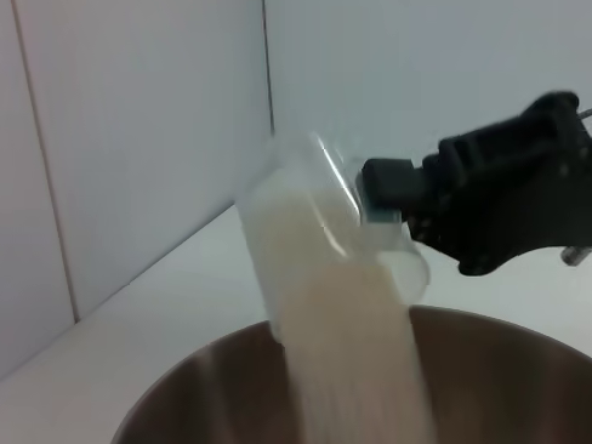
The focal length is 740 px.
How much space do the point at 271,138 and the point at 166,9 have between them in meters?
0.267

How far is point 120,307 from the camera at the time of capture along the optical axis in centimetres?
59.7

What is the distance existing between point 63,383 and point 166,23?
1.089ft

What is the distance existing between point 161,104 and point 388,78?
0.938ft

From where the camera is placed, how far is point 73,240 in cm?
56.5

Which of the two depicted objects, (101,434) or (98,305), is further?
(98,305)

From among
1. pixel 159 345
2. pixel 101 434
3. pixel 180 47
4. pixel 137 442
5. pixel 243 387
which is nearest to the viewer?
pixel 137 442

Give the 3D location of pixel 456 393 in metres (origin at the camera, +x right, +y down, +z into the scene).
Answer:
(0.083, 0.088, 0.386)

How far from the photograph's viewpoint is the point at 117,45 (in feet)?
1.957

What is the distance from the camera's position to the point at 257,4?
832 mm

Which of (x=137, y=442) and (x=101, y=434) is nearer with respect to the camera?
(x=137, y=442)

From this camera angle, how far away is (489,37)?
0.777m

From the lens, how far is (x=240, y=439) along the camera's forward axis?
37.5 centimetres

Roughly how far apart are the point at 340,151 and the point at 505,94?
0.652 feet

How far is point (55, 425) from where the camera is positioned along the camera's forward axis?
461 millimetres

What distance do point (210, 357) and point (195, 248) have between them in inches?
13.35

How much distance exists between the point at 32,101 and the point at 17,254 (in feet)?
0.352

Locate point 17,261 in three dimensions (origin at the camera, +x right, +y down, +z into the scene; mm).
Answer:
(-194, 27, 513)

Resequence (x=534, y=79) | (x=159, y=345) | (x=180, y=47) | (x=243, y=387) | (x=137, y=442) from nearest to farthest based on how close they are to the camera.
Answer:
(x=137, y=442)
(x=243, y=387)
(x=159, y=345)
(x=180, y=47)
(x=534, y=79)

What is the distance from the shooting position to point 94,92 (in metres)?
0.573

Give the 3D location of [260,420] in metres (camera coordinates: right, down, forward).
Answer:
(-0.018, 0.102, 0.383)

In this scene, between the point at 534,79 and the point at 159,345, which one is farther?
the point at 534,79

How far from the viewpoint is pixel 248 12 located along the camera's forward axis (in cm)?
81.0
